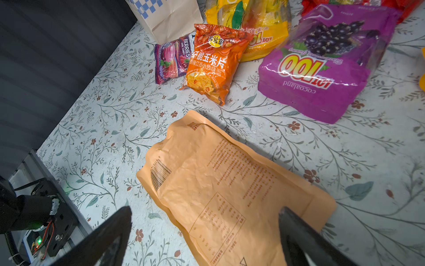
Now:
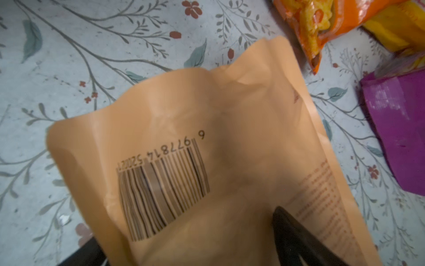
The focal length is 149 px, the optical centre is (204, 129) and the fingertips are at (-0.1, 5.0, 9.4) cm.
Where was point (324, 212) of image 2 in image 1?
[227, 161]
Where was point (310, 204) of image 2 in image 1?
[219, 160]
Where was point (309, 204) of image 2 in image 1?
[218, 161]
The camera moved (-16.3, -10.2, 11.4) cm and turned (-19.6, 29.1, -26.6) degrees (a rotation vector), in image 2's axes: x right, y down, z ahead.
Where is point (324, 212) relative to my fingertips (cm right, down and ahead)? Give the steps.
Match in image 1: (227, 161)
Lens distortion: small
Corrected for the turn = (227, 161) rotated by (19.6, -29.1, 26.6) degrees = (145, 99)
Shift in x = 145 - 324 = -179 px
Pixels from centre = 145 - 204 = -59 px
Depth = (focal length · move right - pixels from centre · move ahead) / shift = (149 · (-16.3) - (-59) · 11.4) / (-179) = (-2428.7 - (-672.6)) / (-179) = -1756.1 / (-179) = 9.8 cm
Right of the camera ≈ 7.9 cm
Down from the camera ≈ 5.1 cm
Offset = (right, down, depth) - fingertips = (7.9, 5.1, 9.8) - (-0.1, 5.0, 9.4) = (8.0, 0.1, 0.4) cm
Between the fingers? no
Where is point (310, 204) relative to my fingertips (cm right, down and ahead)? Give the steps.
Match in image 1: (219, 160)
Lens distortion: small
Corrected for the turn = (219, 160) rotated by (19.6, -29.1, 26.6) degrees = (137, 94)
Shift in x = 137 - 310 = -173 px
Pixels from centre = 137 - 204 = -67 px
Depth = (focal length · move right - pixels from centre · move ahead) / shift = (149 · (-16.3) - (-67) · 11.4) / (-173) = (-2428.7 - (-763.8)) / (-173) = -1664.9 / (-173) = 9.6 cm
Right of the camera ≈ 6.9 cm
Down from the camera ≈ 4.5 cm
Offset = (right, down, depth) - fingertips = (6.9, 4.5, 9.6) - (-0.1, 5.0, 9.4) = (7.0, -0.5, 0.2) cm
Between the fingers? no
